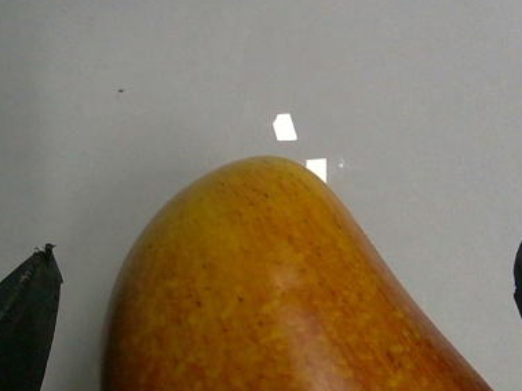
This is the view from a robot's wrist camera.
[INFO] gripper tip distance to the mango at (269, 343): 22 mm
